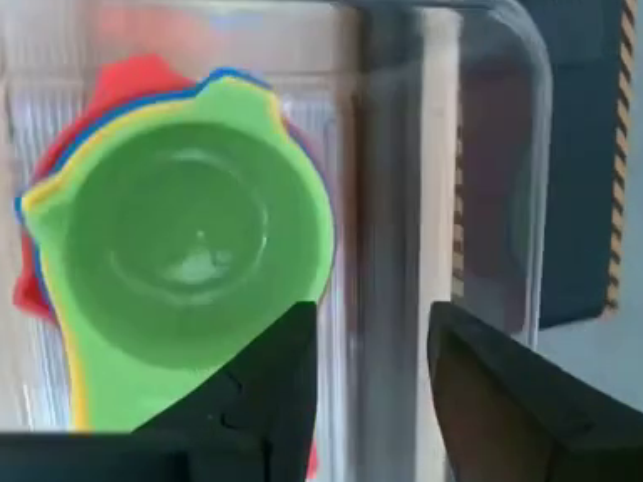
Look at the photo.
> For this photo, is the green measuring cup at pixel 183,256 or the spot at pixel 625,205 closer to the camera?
green measuring cup at pixel 183,256
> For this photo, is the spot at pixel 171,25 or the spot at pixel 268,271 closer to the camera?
spot at pixel 268,271
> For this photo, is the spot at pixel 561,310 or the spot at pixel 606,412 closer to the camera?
spot at pixel 606,412
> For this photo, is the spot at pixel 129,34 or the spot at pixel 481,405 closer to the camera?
spot at pixel 481,405
